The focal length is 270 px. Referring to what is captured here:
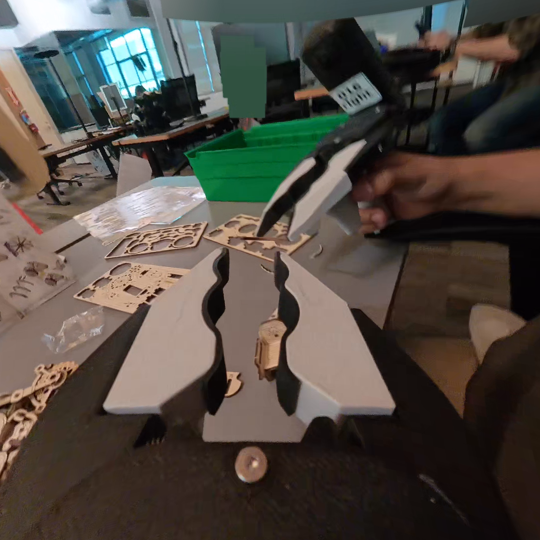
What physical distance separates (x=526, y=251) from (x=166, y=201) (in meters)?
0.639

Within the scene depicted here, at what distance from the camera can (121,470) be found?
0.047 metres

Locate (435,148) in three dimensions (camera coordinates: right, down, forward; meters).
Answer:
(0.994, -0.738, 1.761)

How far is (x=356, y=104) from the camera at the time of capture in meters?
0.273

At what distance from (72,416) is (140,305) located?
29.0 centimetres

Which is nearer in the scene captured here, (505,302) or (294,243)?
(294,243)

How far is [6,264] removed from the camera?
0.348 m

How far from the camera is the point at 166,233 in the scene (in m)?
0.488

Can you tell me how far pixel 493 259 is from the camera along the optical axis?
4.551 ft

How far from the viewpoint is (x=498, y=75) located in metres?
1.536

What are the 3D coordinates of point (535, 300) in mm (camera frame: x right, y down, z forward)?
(327, 39, 359)

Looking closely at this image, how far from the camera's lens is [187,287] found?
101 mm

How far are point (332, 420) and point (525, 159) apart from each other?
0.329m

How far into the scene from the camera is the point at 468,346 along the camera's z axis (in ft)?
1.020

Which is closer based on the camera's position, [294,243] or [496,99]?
[294,243]

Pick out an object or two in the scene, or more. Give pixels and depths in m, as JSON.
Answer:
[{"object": "green bin", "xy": [248, 163], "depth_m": 0.488}]

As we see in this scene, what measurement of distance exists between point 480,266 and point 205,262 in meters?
1.605

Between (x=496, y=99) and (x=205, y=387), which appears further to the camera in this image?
(x=496, y=99)
